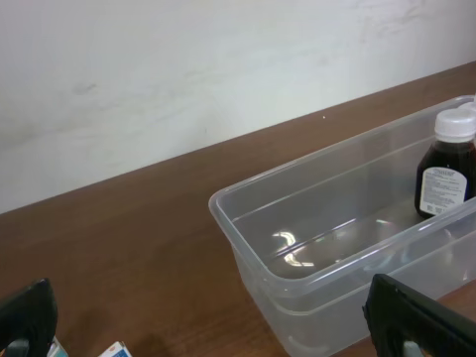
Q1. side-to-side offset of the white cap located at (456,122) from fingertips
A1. Roughly 21.1 cm right for the white cap located at (456,122).

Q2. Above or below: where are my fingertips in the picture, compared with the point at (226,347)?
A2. In the picture, the fingertips are above the point at (226,347).

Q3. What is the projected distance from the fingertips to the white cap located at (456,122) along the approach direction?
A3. 20.1 cm or so.

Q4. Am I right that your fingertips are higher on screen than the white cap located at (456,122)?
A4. No.

